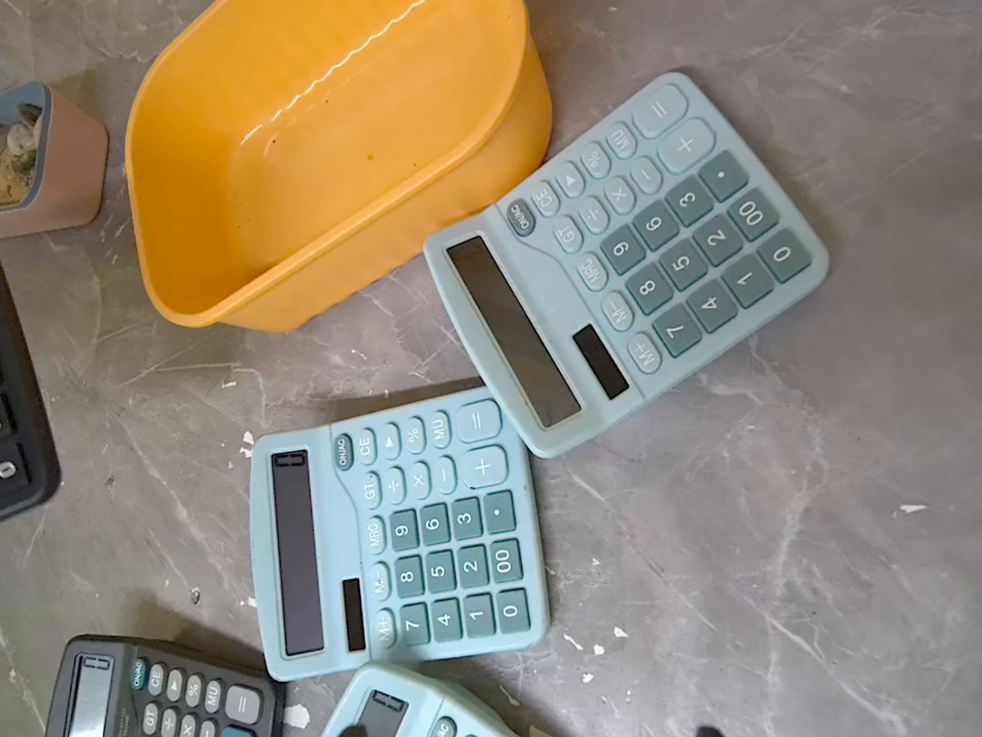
### the pale blue calculator at (396, 558), width
In centimeters, please. A rough figure will do.
15

### How wide is the light-blue calculator at (649, 248) from the gripper's point of view? In centimeters, please. A rough figure will do.
15

### Quick one: depth of the orange storage box at (339, 115)? In centimeters, please. A rough figure will do.
37

